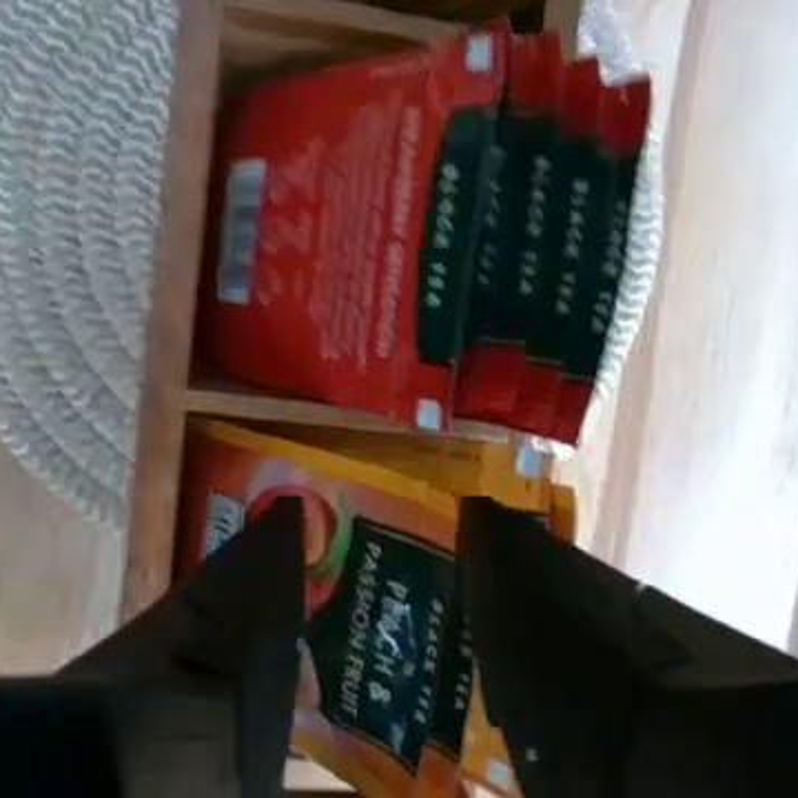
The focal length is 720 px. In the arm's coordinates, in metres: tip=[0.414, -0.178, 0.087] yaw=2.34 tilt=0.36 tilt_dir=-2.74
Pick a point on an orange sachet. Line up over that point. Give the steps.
Orange sachet: at (380, 621)
Spot straight below the gripper: (362, 493)
Gap right in the image ≈ 0.003 m
Gap up in the image ≈ -0.025 m
Image right, in the arm's axes = (cos(yaw), sin(yaw)) = (cos(2.34), sin(2.34)) = (-0.696, 0.718)
Image up, in the arm's axes = (-sin(yaw), cos(yaw)) = (-0.718, -0.696)
Move = gap right × image right + gap up × image up = 0.003 × (-0.696, 0.718) + (-0.025) × (-0.718, -0.696) = (0.016, 0.020) m
New position = tip + move = (0.414, -0.178) + (0.016, 0.020) = (0.430, -0.158) m
Distance to move = √(0.016² + 0.020²) = 0.026 m
Lined up before moving (within 0.02 m)? 0.026 ≥ 0.02, so no
